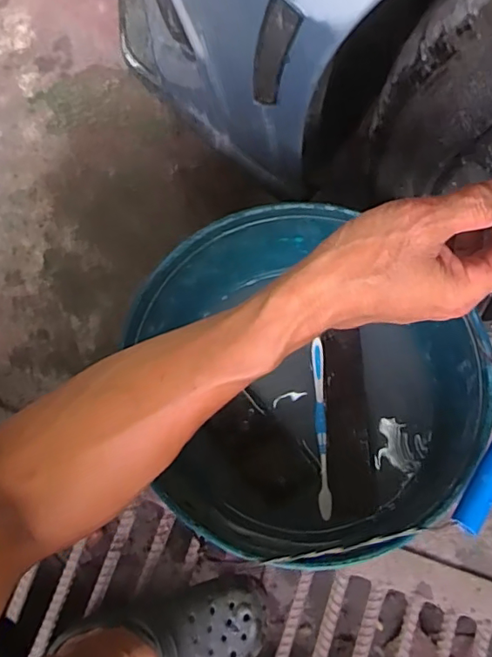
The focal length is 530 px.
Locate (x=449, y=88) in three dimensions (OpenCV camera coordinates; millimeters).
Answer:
(142, -166, 350)

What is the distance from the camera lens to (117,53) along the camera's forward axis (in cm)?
94.6

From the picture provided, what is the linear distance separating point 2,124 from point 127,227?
292 millimetres

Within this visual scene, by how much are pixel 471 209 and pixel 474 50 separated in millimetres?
121

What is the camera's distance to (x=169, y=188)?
865mm

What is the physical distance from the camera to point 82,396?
1.086ft

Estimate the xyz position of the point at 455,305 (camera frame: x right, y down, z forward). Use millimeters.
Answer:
(121, -13, 292)

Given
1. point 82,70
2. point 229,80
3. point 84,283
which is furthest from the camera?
point 82,70

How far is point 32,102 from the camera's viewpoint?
3.060 feet

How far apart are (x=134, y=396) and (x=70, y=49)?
2.846ft

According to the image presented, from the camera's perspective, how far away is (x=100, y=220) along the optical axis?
864 millimetres

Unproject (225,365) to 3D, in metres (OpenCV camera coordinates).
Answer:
(-0.010, 0.021, 0.311)

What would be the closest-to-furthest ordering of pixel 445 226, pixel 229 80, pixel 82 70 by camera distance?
1. pixel 445 226
2. pixel 229 80
3. pixel 82 70

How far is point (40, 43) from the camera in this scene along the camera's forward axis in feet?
3.186

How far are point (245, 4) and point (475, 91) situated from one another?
183 millimetres

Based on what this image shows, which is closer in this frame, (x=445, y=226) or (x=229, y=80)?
(x=445, y=226)

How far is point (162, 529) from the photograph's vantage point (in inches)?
28.35

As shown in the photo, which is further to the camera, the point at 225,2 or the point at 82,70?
the point at 82,70

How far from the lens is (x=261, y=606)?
64.1 centimetres

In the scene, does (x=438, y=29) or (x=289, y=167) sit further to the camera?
(x=289, y=167)

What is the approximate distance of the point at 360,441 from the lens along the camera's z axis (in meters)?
0.527

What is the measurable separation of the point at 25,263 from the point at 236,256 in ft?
1.524

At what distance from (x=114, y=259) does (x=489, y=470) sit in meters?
0.644
